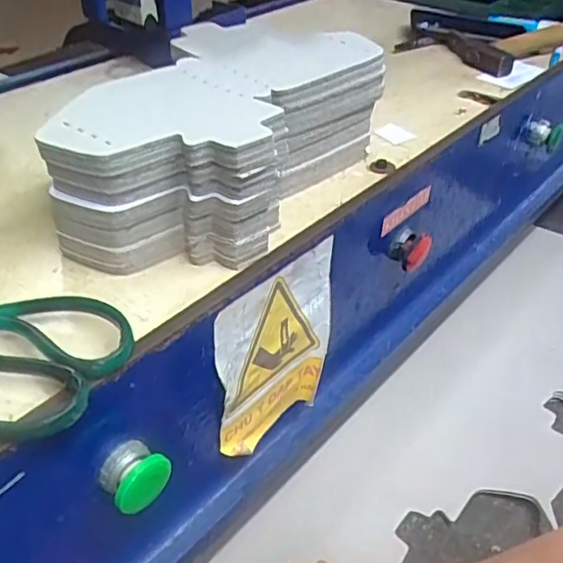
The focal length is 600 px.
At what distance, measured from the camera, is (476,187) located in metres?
0.673

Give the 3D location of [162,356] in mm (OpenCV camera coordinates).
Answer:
(-71, 45, 361)

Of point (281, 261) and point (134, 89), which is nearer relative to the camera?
point (281, 261)

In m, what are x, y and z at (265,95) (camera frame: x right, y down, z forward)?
(-0.012, -0.136, 0.439)

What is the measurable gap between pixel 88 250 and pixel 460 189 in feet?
1.297

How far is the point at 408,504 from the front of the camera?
0.634 metres

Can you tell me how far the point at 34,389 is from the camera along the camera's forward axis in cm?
33.5

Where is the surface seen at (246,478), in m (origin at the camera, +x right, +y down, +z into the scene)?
(-0.029, 0.165, 0.506)

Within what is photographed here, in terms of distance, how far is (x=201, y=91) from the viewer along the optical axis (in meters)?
0.449

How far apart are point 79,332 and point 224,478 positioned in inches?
7.72

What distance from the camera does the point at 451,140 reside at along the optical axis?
22.11 inches

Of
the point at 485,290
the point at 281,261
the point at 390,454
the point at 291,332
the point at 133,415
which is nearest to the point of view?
the point at 133,415

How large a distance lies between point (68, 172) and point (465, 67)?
53.4cm

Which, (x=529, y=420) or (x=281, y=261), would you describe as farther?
(x=529, y=420)

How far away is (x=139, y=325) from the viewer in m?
0.383

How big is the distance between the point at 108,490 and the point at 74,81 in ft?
1.650

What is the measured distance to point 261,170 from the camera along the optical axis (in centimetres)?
38.0

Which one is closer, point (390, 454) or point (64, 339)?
point (64, 339)

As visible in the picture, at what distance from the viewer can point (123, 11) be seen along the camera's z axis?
663 millimetres

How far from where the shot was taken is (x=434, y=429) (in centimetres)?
69.0

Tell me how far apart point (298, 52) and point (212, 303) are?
25.2 centimetres

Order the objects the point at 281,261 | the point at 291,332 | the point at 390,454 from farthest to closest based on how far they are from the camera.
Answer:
the point at 390,454, the point at 291,332, the point at 281,261

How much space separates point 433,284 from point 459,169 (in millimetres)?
143
